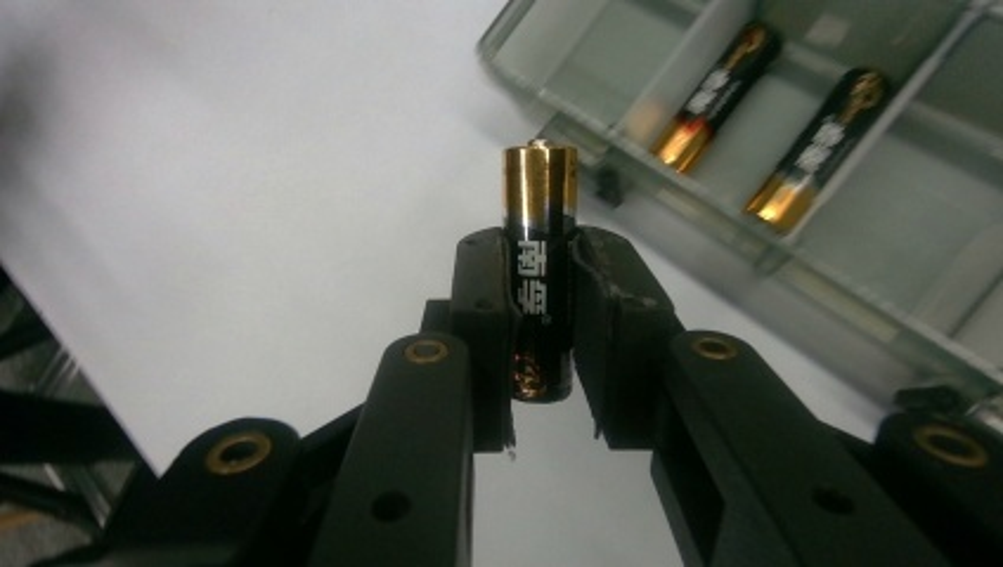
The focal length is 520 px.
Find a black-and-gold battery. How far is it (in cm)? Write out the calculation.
Location: (540, 161)
Edge pixels: (540, 140), (540, 400)
Size in pixels = 400 - 140 = 260 px
True size ≈ 4.9 cm
Distance from the camera = focal length * true size / size in pixels = 520 * 4.9 / 260 = 9.8 cm
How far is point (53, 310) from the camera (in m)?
0.248
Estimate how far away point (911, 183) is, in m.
0.143
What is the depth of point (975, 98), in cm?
13.0
